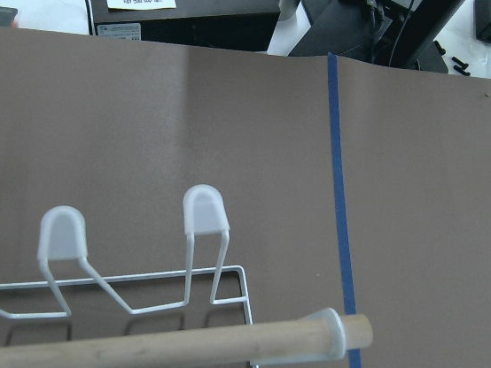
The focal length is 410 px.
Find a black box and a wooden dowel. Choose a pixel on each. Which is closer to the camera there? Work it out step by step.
Black box: pixel (237, 21), depth ≈ 50.3 cm
Wooden dowel: pixel (11, 366), depth ≈ 14.4 cm
Comparison: 14.4 < 50.3
Closer to the camera: wooden dowel
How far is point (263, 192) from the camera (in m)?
0.37
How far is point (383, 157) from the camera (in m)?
0.40
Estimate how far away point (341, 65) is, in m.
0.43
